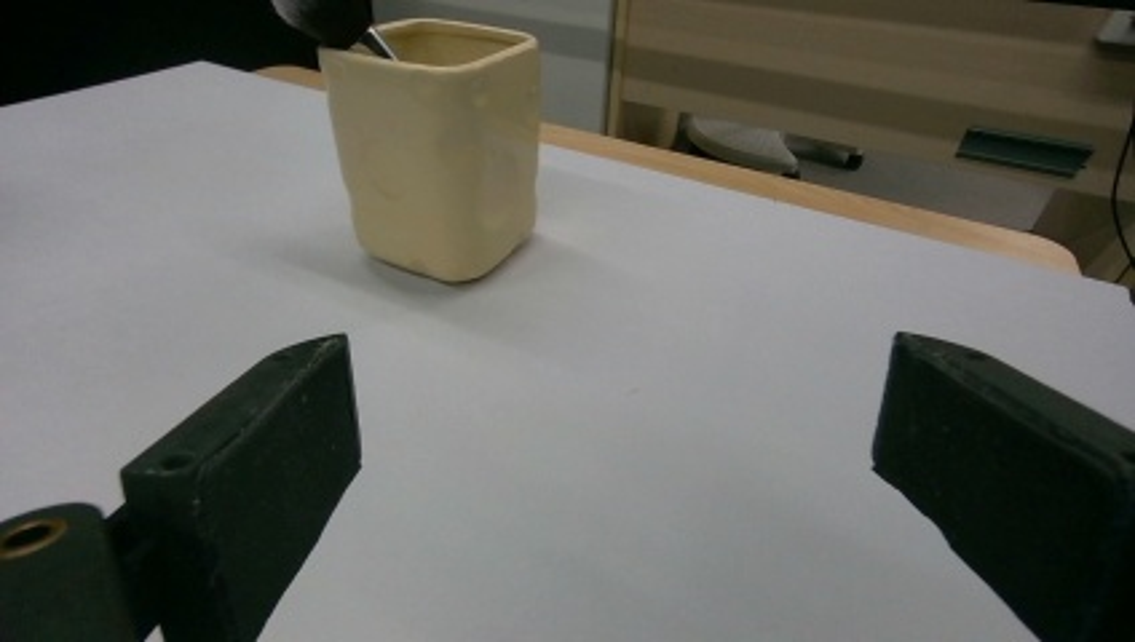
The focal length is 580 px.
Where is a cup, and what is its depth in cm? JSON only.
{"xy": [434, 111], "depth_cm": 24.1}
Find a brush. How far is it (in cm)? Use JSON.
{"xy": [335, 33], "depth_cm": 24.5}
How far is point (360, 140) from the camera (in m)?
0.27
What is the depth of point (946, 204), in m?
1.81
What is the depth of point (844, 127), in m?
1.30
